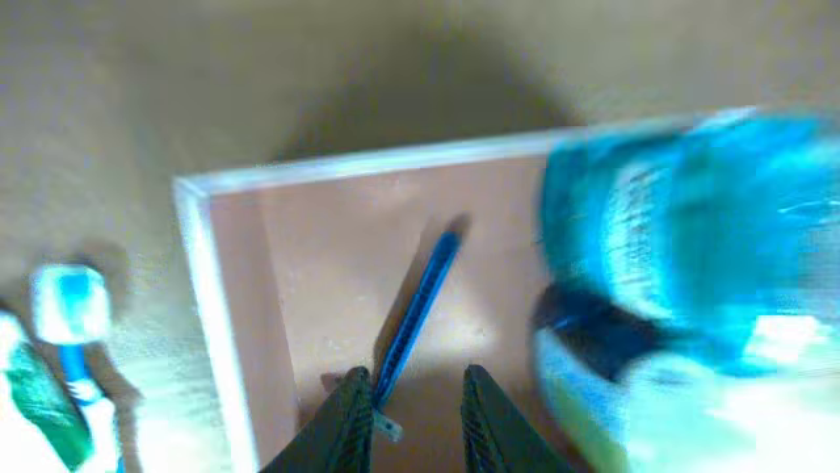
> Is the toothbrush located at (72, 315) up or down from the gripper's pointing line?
Down
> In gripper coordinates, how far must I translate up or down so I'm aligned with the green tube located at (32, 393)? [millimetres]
Down 89 mm
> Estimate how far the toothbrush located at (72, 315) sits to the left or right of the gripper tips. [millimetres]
Left 171 mm
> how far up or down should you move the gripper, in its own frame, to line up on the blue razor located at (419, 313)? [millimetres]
Down 73 mm
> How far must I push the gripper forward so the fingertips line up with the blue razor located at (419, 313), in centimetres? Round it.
13 cm
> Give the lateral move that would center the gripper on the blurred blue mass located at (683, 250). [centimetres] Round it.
Right 8 cm
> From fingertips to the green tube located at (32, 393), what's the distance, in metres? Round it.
0.23 m
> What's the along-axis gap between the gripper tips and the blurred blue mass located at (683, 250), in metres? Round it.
0.04 m
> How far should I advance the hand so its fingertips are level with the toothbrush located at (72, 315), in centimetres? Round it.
10 cm
